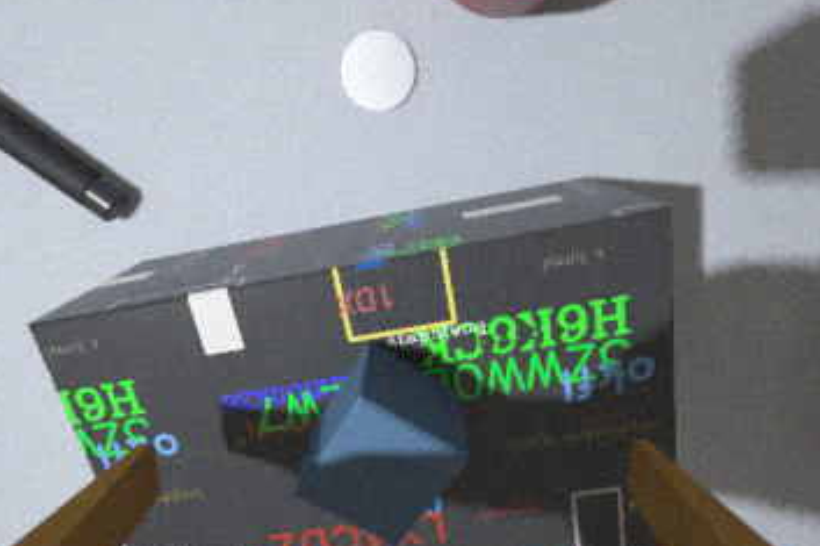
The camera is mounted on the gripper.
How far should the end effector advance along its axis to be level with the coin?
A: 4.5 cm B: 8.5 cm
B
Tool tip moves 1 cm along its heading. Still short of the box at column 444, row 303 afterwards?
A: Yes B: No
A
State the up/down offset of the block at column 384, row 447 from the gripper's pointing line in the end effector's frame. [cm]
Up: 1.0 cm
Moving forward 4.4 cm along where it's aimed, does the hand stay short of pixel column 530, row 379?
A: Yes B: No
B
